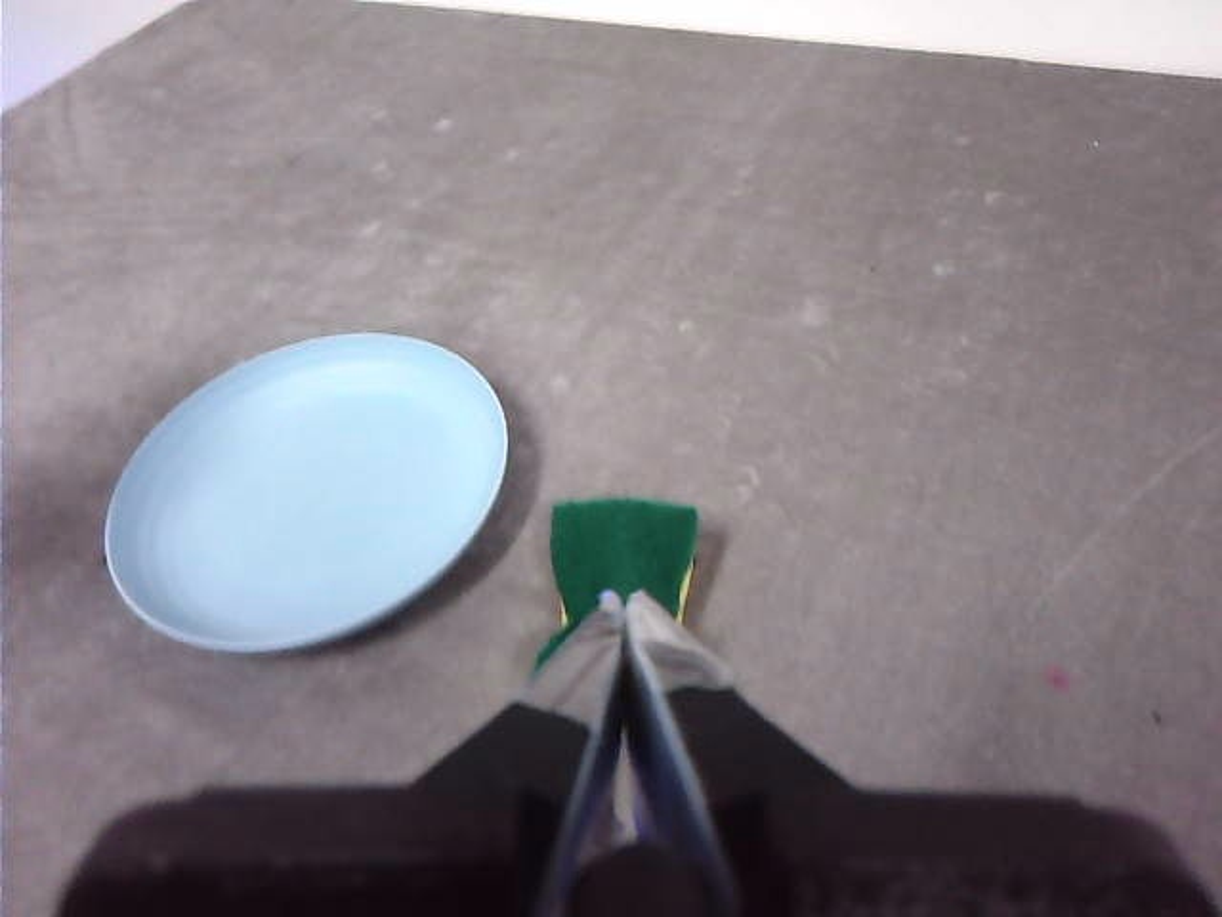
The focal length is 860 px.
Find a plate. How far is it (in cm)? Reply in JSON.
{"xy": [306, 488], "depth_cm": 45.0}
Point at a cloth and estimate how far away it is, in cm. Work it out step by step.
Location: (623, 549)
Endpoints: (557, 581), (688, 596)
Apparent span = √((688 − 557)² + (596 − 581)²) = 132 px
Real span ≈ 5.9 cm
Depth = focal length × real span ÷ apparent span = 860 × 5.9 ÷ 132 = 38.4 cm
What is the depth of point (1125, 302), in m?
0.490
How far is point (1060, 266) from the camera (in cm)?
51.5
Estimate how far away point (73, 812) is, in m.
0.356
